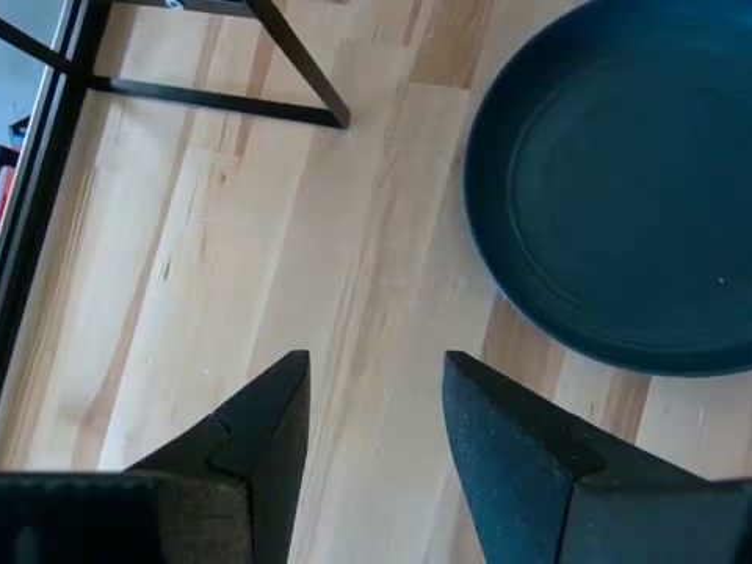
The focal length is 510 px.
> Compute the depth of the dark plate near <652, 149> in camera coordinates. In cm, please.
~27.1 cm
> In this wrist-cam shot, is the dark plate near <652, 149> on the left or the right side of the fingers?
right
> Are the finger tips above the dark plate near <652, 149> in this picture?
no
